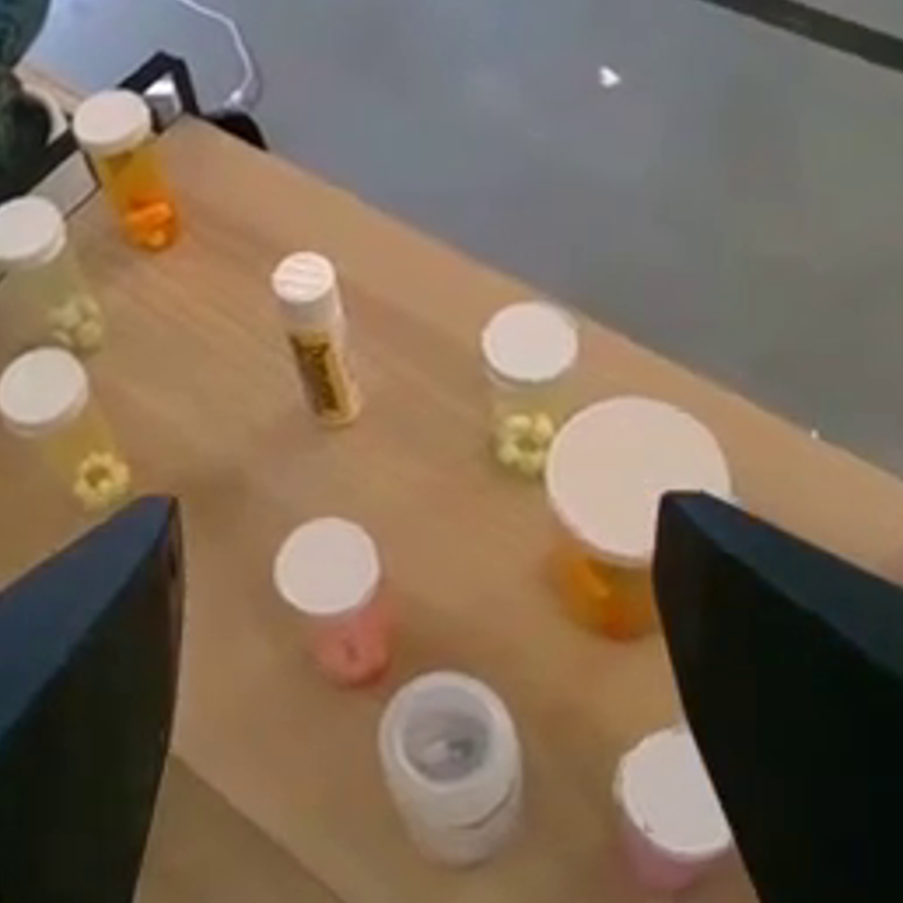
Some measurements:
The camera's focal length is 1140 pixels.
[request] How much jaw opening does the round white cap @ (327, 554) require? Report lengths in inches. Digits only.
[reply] 1.0
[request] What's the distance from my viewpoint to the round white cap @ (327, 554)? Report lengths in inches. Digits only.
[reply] 11.4
